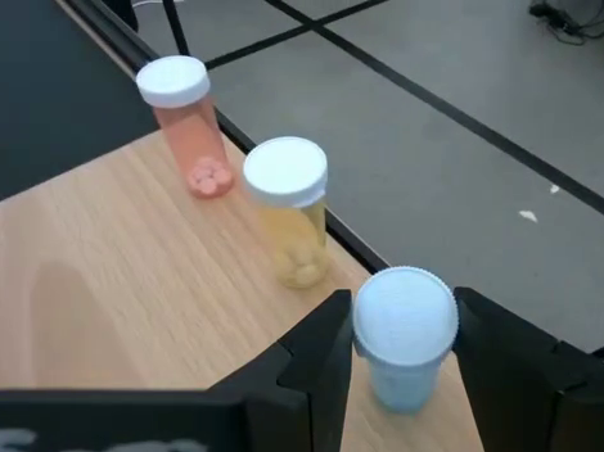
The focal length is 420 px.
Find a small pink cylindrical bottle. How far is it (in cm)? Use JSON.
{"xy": [171, 81], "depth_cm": 16.0}
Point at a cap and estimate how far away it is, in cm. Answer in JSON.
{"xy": [405, 312], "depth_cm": 10.3}
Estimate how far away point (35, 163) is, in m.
0.28
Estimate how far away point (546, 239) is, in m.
1.32
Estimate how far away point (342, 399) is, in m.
0.09
